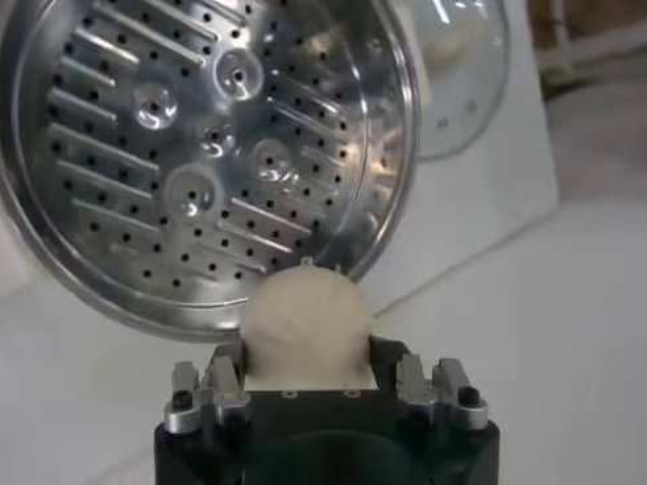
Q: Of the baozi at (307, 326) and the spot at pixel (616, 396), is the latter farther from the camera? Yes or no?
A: Yes
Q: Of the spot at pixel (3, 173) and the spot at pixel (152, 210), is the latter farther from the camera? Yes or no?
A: Yes
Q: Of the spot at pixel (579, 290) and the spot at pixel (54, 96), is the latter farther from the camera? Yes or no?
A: No
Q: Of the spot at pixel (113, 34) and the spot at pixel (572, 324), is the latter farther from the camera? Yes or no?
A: Yes
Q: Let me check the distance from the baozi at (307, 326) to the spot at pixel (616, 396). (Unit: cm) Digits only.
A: 33.2
